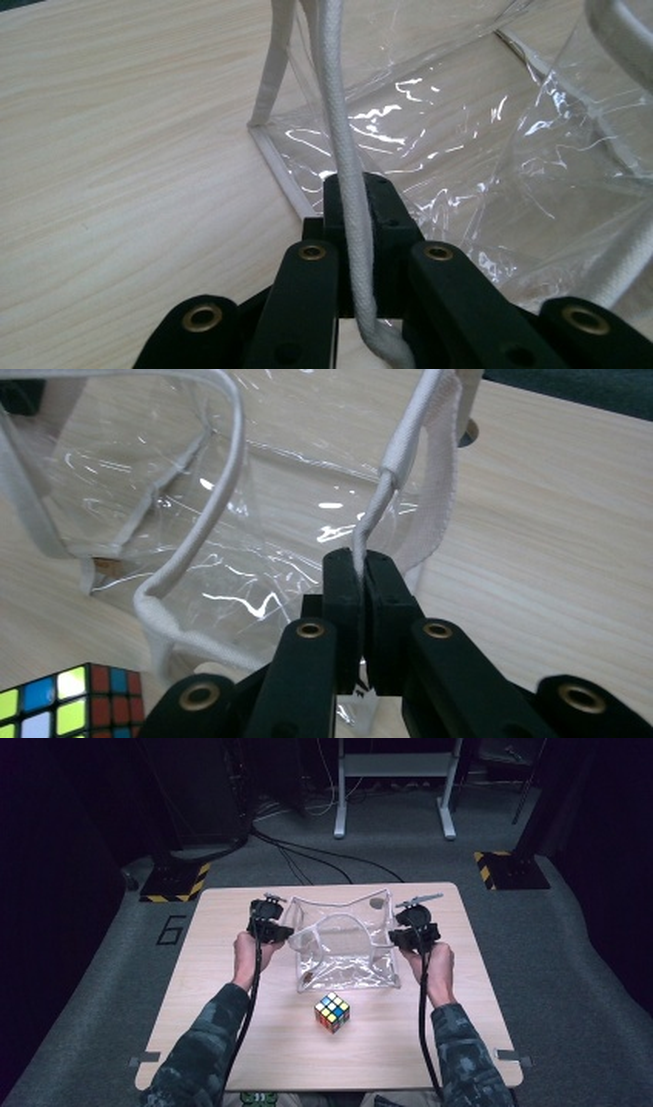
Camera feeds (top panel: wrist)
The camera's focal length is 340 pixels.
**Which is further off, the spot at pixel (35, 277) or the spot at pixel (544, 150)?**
the spot at pixel (544, 150)

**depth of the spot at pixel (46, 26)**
about 0.270 m

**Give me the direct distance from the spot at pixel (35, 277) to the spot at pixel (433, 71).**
about 0.322 m

